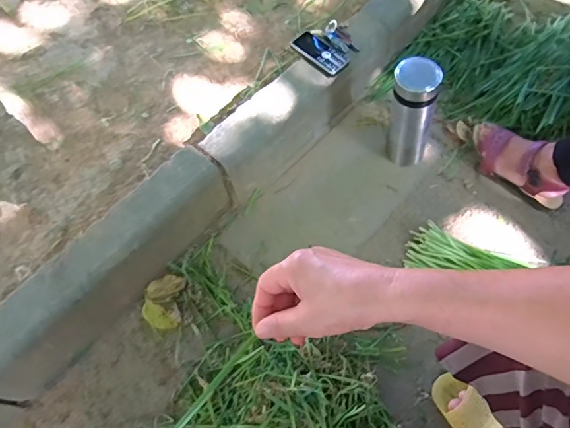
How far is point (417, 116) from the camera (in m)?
0.841
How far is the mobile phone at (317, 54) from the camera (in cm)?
93.1
